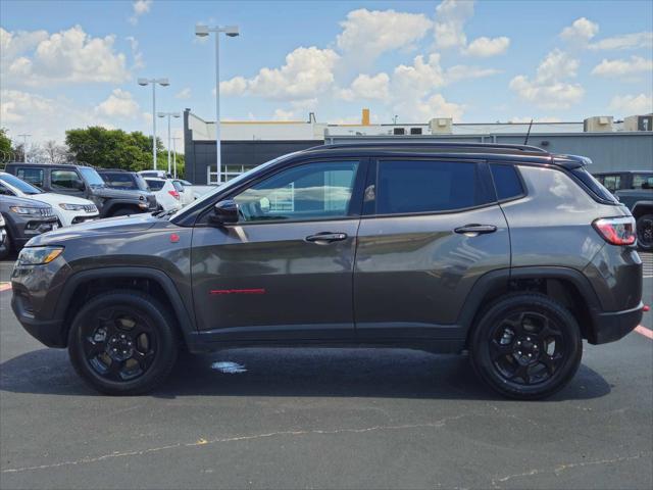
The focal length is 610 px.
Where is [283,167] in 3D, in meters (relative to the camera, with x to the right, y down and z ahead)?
(-0.32, -0.57, 4.55)

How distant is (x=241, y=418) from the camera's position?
4.22m

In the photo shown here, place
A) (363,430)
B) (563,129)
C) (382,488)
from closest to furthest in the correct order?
1. (382,488)
2. (363,430)
3. (563,129)

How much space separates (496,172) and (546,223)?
52cm

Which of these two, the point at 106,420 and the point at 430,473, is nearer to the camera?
the point at 430,473

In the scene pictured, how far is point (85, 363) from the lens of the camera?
4555mm

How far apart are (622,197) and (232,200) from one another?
13751mm

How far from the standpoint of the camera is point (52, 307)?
4508 mm

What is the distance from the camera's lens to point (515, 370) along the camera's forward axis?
14.9 ft

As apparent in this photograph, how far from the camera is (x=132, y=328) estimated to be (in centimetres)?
457

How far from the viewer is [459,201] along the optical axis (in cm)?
448

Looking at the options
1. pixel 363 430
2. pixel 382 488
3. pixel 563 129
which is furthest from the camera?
pixel 563 129

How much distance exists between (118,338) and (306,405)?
148 centimetres

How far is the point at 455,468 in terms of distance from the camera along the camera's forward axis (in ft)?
11.5

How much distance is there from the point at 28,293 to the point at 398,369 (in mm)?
3036

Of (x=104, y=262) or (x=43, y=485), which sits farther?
(x=104, y=262)

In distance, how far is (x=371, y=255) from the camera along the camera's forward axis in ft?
14.4

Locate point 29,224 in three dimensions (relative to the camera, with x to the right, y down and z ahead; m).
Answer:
(-5.80, -0.41, 11.98)

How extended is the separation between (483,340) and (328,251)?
1.30 meters

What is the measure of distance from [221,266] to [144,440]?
126 centimetres

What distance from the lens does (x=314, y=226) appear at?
441 centimetres

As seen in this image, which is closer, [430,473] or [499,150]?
[430,473]

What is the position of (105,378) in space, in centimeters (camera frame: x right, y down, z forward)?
(-165, 99, 458)
